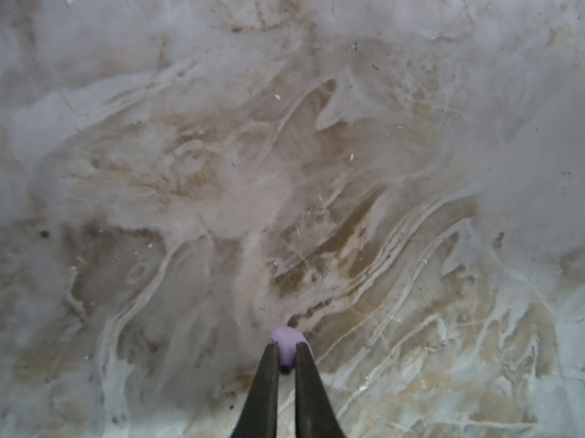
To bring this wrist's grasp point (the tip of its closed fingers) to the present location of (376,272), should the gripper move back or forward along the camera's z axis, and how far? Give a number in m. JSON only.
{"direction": "forward", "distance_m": 0.024}

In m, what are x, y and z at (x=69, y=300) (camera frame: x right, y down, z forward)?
(-0.081, 0.028, 0.088)

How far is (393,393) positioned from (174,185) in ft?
0.457

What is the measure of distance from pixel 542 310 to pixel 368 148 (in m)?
0.142

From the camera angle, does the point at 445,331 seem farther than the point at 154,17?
Yes

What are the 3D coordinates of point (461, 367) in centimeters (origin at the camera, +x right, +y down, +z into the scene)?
(9.1, 7.5, 13.6)

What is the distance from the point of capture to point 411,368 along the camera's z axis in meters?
0.128

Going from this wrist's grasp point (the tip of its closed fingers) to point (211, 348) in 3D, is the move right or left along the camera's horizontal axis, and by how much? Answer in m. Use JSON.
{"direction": "left", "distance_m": 0.031}

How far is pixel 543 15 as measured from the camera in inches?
5.22

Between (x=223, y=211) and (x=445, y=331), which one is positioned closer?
(x=223, y=211)

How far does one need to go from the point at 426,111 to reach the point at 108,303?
0.158 m

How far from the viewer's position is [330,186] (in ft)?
0.361

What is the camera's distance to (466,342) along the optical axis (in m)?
0.135

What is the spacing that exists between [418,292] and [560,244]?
99 millimetres

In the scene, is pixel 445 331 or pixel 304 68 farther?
pixel 445 331

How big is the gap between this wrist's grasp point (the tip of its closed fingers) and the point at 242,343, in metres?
0.021

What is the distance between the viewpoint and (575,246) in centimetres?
15.1

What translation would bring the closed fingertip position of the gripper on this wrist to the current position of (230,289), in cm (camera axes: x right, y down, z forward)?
(-2.3, -2.2, 0.7)

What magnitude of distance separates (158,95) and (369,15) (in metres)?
0.096

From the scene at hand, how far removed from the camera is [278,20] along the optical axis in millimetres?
99

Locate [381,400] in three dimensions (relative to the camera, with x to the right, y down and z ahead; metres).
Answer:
(0.044, 0.085, 0.124)

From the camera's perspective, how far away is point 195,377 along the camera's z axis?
0.101 m

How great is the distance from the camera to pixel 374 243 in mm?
117

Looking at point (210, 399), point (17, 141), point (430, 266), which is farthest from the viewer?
point (430, 266)

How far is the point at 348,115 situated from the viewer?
4.31 inches

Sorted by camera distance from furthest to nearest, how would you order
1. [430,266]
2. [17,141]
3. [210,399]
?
[430,266]
[210,399]
[17,141]
